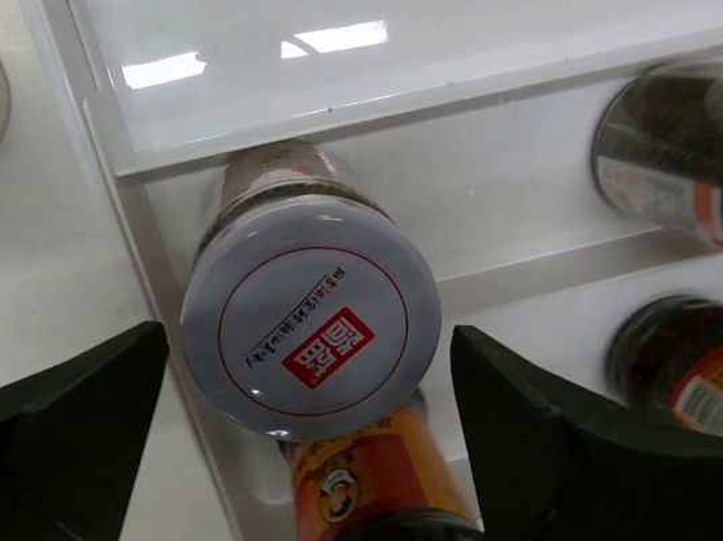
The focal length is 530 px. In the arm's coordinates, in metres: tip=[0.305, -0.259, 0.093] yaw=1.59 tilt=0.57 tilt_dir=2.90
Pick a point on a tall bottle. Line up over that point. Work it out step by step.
Tall bottle: pixel (680, 156)
Spot straight below the gripper: (305, 336)
Error right in the picture ≈ 0.128 m
Error up in the picture ≈ 0.045 m
Picture right, in the arm's axes = (cos(yaw), sin(yaw)) = (cos(1.59), sin(1.59)) = (-0.019, 1.000)
Picture up, in the arm's axes = (-sin(yaw), cos(yaw)) = (-1.000, -0.019)
Move = error right × picture right + error up × picture up = 0.128 × (-0.019, 1.000) + 0.045 × (-1.000, -0.019) = (-0.047, 0.127) m
Goal = tip + move = (0.305, -0.259) + (-0.047, 0.127) = (0.258, -0.132) m
Distance to move = √((-0.047)² + 0.127²) = 0.135 m
Lined up before moving (within 0.02 m)? 0.135 ≥ 0.02, so no
